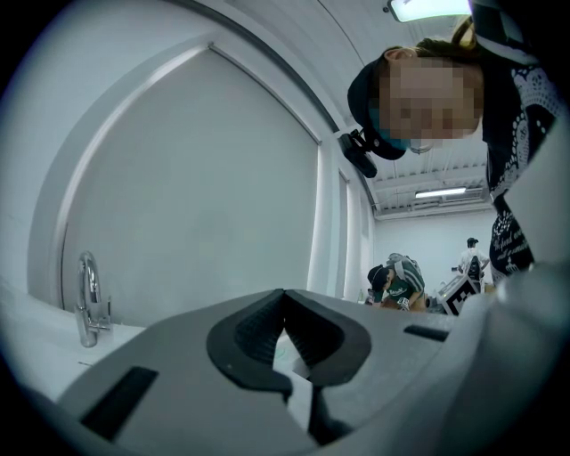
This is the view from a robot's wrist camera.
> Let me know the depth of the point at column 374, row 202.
3.18 m
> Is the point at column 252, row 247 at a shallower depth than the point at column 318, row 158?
yes
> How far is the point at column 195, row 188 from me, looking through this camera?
0.55 m
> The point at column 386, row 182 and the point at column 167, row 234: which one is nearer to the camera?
the point at column 167, row 234
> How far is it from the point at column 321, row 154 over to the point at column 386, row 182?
2.09 m
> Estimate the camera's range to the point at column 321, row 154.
1.51 m
